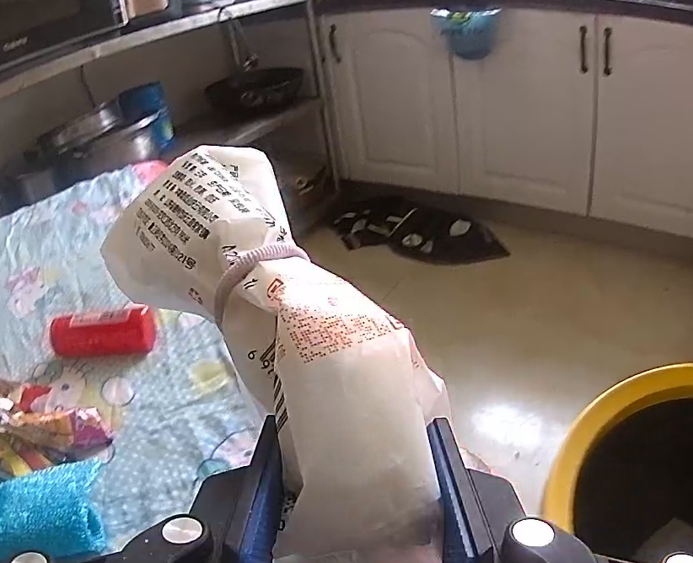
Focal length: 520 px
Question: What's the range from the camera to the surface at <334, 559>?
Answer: ~0.093 m

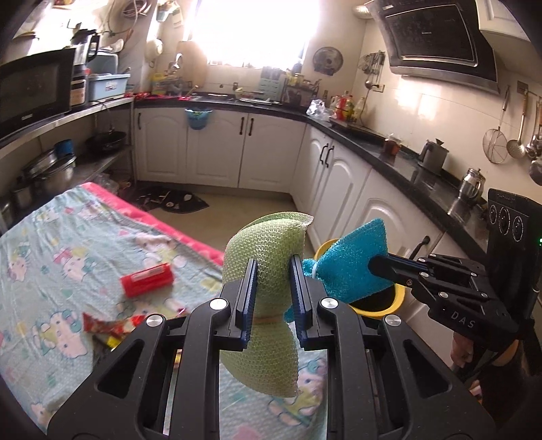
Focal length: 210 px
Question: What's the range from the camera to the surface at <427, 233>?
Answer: ~0.436 m

